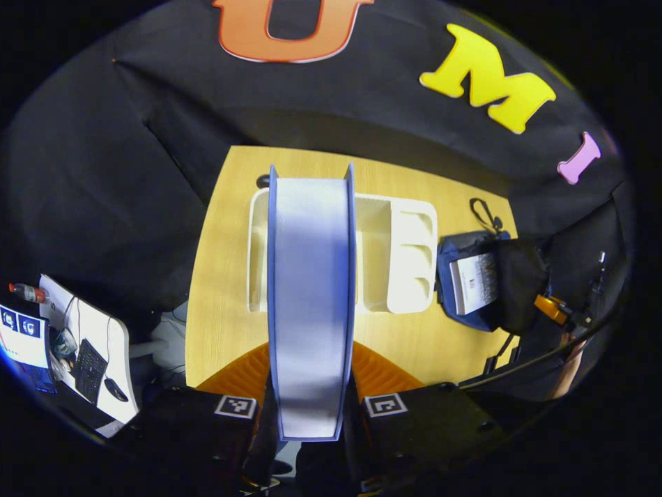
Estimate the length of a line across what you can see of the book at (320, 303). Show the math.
Actual span ≈ 4.7 cm
Opposite edges: (267, 303), (355, 303)
Apparent span = 355 − 267 = 88 px
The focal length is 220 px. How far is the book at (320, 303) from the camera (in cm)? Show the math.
Distance = focal length × actual span / apparent span = 220 × 4.7 / 88 = 11.8 cm
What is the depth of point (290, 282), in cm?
11.5
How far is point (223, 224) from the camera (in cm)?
49.1
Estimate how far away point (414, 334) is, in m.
0.455
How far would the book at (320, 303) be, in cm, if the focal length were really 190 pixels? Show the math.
Distance = focal length × actual span / apparent span = 190 × 4.7 / 88 = 10.1 cm
